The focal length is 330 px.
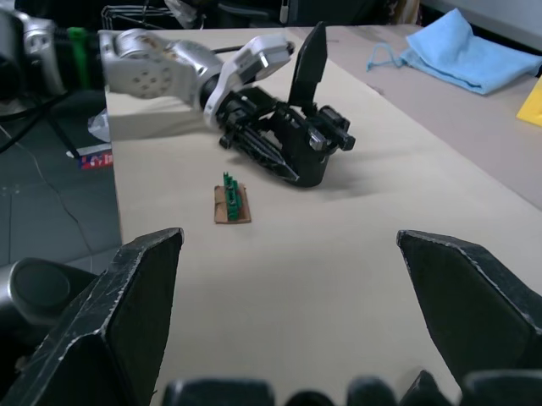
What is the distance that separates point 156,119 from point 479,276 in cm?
39.0

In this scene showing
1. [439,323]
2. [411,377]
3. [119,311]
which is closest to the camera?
[119,311]

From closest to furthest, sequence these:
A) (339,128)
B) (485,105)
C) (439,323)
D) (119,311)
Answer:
1. (119,311)
2. (439,323)
3. (339,128)
4. (485,105)

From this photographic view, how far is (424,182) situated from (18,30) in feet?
1.325

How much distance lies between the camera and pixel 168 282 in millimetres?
89

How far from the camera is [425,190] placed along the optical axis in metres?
0.333

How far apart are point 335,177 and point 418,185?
3.37 inches

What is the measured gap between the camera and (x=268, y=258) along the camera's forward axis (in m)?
0.251

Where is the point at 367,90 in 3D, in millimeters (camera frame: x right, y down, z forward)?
(146, -176, 520)

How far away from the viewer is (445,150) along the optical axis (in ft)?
1.309

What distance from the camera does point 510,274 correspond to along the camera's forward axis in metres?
0.068

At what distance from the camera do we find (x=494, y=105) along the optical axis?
20.64 inches

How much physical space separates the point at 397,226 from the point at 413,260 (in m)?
0.204

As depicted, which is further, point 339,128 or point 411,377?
point 339,128

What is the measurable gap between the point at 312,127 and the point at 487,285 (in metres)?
0.229

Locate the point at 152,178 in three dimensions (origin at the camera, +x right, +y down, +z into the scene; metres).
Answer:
(-0.114, -0.022, 0.311)

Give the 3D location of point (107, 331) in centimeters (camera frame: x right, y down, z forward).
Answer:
(-2.9, 2.3, 5.7)

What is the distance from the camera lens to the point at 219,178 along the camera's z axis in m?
0.319

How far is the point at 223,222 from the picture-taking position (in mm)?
273

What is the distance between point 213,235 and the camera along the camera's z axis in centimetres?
26.3

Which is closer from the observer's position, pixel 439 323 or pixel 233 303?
pixel 439 323

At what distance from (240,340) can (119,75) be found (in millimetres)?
267
